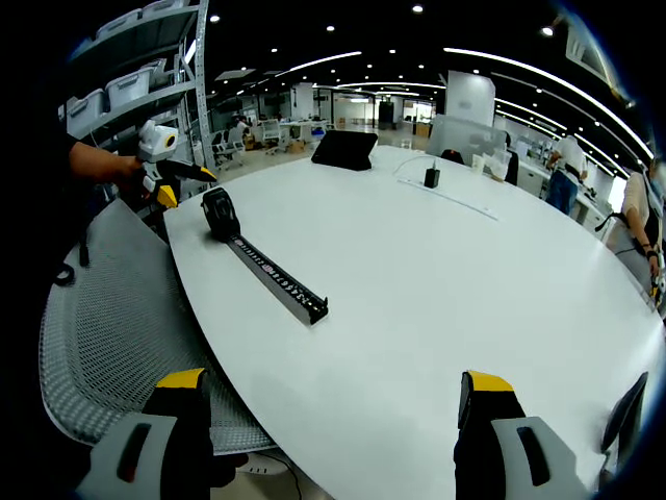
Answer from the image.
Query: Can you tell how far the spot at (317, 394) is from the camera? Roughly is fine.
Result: around 0.16 m
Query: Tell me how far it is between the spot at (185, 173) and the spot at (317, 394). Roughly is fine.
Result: around 0.43 m
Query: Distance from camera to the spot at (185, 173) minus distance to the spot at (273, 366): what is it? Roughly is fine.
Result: around 0.15 m
